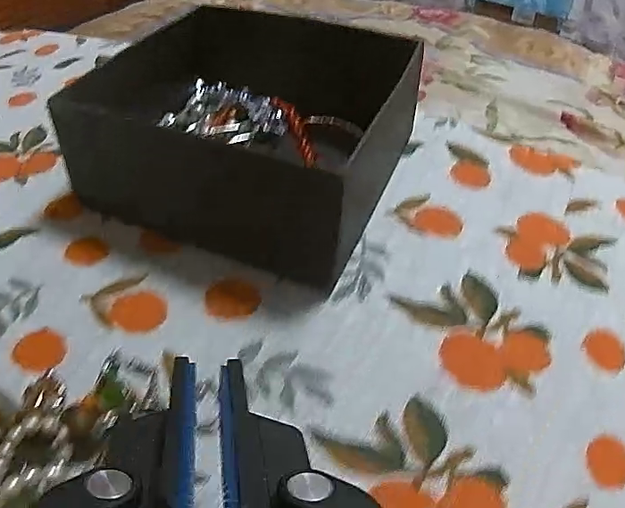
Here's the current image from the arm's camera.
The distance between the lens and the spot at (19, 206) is 0.236 m.
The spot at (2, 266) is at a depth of 0.208 m.
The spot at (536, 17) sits 1.632 m from the camera.
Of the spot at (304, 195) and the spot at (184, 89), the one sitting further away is the spot at (184, 89).
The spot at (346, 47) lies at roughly 0.268 m from the camera.
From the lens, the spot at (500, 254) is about 0.231 m away.
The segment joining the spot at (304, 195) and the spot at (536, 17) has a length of 1.816 m.
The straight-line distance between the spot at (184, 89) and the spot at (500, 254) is 0.187 m.
